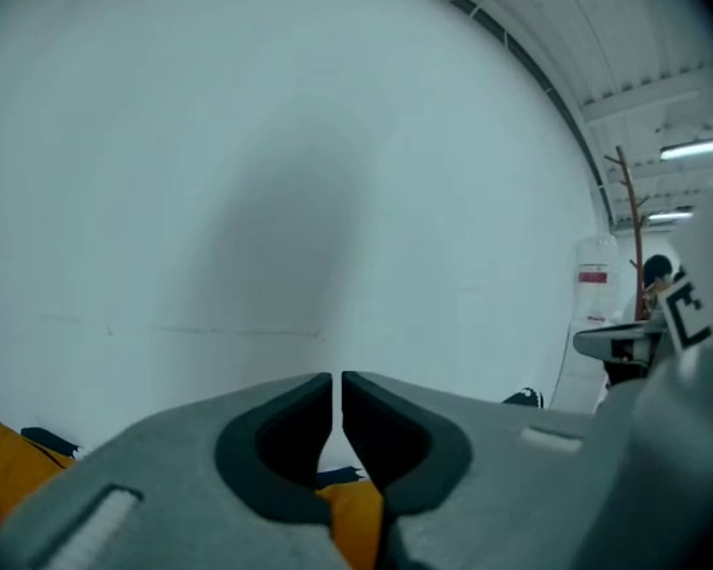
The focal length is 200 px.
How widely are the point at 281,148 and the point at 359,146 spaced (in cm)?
13.8

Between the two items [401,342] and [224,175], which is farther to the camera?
[401,342]

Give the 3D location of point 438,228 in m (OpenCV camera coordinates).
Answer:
(0.168, -0.112, 0.389)

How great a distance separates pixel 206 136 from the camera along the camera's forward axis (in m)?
0.213

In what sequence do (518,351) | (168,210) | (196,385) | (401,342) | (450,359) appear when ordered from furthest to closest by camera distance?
1. (518,351)
2. (450,359)
3. (401,342)
4. (196,385)
5. (168,210)

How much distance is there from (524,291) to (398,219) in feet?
1.726

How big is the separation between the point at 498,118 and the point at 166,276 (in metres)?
1.005

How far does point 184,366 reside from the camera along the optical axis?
227 millimetres

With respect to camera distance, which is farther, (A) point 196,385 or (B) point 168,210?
(A) point 196,385

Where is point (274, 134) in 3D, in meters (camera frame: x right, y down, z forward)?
(-0.126, -0.240, 0.255)

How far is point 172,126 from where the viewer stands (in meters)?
0.186

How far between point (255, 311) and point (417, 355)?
30.8 centimetres

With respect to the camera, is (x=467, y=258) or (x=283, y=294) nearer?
(x=283, y=294)

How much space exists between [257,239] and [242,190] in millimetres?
78

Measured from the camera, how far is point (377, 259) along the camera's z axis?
0.337 meters

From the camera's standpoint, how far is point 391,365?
36.3 centimetres

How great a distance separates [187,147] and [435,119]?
1.692 ft

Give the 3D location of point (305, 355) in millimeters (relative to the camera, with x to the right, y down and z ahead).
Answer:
(-79, 111, 299)

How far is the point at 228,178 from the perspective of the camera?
237 millimetres

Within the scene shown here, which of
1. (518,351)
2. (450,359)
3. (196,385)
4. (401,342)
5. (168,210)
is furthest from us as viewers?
(518,351)

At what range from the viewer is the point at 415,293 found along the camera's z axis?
37.3 cm

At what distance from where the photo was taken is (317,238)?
29.5 centimetres

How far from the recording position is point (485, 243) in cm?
45.4
